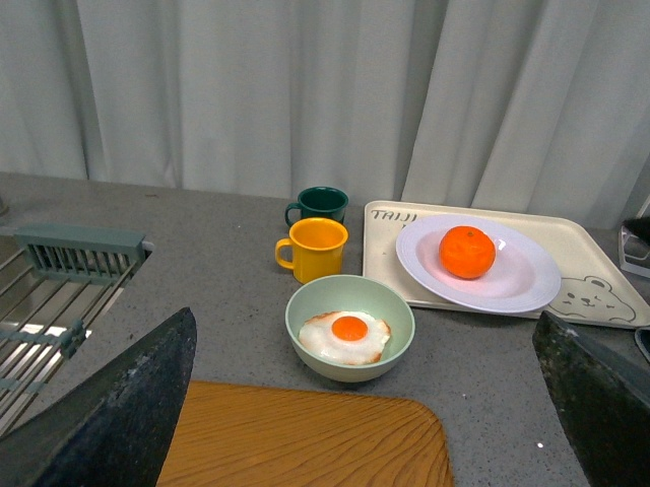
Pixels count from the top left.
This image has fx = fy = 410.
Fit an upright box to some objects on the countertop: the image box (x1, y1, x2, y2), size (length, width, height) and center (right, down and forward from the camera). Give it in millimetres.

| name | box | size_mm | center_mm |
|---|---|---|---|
| green bowl | [285, 275, 415, 382] | [133, 129, 54] | [25, 99, 439] |

